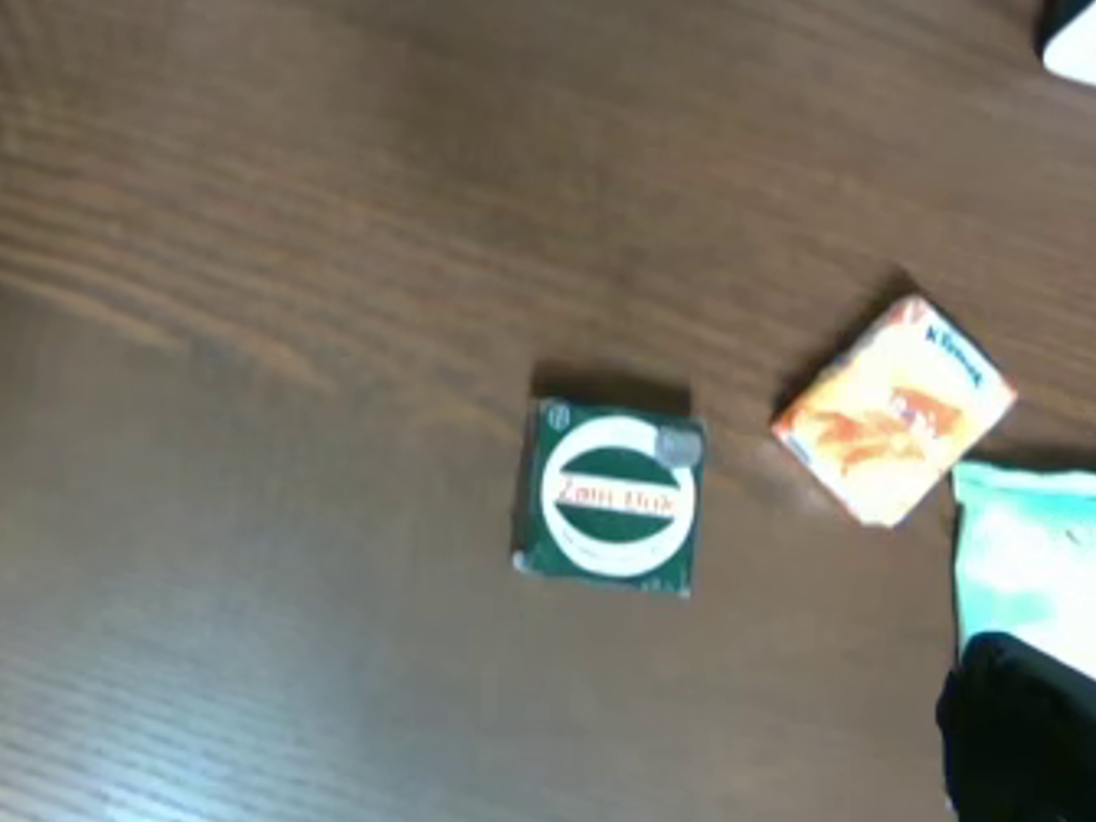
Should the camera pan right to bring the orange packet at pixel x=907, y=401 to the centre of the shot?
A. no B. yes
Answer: B
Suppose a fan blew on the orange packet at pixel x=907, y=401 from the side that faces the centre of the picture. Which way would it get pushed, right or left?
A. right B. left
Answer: A
